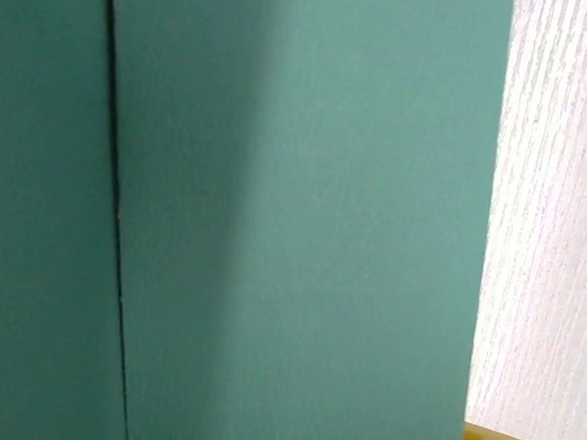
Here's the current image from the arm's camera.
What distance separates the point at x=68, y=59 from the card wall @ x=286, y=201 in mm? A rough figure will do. 26 millimeters
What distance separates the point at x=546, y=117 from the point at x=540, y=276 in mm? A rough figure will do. 49 millimeters
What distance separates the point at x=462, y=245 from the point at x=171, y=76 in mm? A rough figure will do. 37 millimeters
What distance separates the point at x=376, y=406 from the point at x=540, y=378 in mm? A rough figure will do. 134 millimeters
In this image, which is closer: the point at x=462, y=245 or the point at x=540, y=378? the point at x=462, y=245
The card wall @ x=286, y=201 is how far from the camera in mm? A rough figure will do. 57 millimeters
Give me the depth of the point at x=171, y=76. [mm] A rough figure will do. 53 millimeters
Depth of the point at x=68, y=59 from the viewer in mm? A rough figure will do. 50 millimeters
